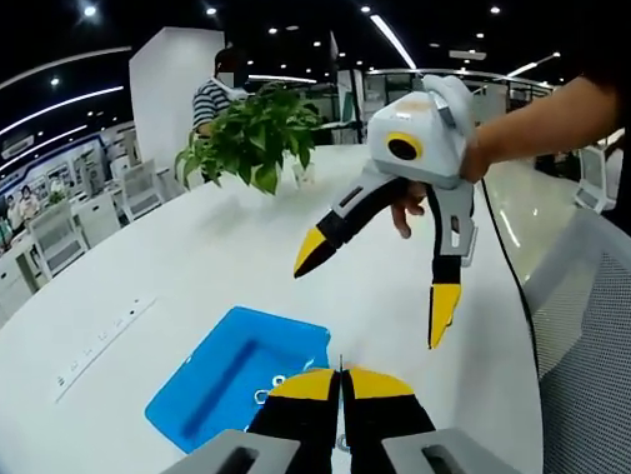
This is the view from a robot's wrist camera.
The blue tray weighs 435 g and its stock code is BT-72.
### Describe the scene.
A large white table stands in a modern office with a dark ceiling and bright lights. On it are a blue tray with small metal rings, a white strip and a leafy green plant. A person's hand holds a white gripper with black and yellow fingers, and another gripper's fingertips show at the bottom.

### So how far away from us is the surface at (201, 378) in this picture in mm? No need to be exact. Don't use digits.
Two hundred twenty-eight millimetres.

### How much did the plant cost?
I can't tell the plant's price from a photo.

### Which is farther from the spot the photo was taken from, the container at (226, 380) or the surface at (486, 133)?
The container at (226, 380).

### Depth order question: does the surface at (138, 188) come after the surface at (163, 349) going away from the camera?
Yes.

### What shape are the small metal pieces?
Small rings

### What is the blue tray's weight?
435 g

